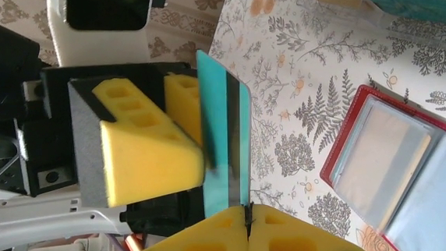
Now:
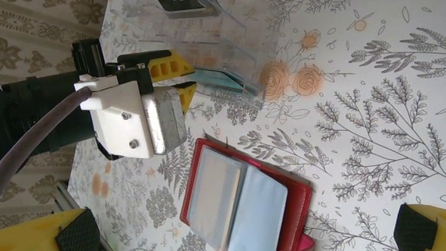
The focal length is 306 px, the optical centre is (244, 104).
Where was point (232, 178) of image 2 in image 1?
[415, 146]
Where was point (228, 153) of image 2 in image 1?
[410, 112]
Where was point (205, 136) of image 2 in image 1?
[371, 83]
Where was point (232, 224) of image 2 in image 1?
[401, 203]
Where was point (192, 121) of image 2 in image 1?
[352, 63]
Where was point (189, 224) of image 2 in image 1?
[331, 185]
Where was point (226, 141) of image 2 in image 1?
[405, 95]
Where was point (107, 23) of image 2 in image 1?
out of view
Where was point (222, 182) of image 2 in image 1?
[396, 147]
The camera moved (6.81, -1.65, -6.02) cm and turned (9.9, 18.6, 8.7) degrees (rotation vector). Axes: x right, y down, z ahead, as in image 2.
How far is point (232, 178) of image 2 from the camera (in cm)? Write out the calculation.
In image 1: (415, 146)
Lens distortion: small
With the camera's turn undone = (415, 146) rotated by (-9.9, -18.6, -8.7) degrees = (312, 176)
Parallax in x = 312 - 232 = 80 px
Pixels from centre = 312 - 244 = 68 px
Depth = (focal length · move right - pixels from centre · move ahead) / parallax = (306 · 6.81 - 68 · (-6.02)) / 80 = (2083.86 - (-409.36)) / 80 = 2493.22 / 80 = 31.2 cm
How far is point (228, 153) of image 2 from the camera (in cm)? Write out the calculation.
In image 1: (410, 112)
Lens distortion: small
With the camera's turn undone = (410, 112) rotated by (-9.9, -18.6, -8.7) degrees = (302, 146)
Parallax in x = 302 - 228 = 74 px
Pixels from centre = 302 - 244 = 58 px
Depth = (focal length · move right - pixels from centre · move ahead) / parallax = (306 · 6.81 - 58 · (-6.02)) / 74 = (2083.86 - (-349.16)) / 74 = 2433.02 / 74 = 32.9 cm
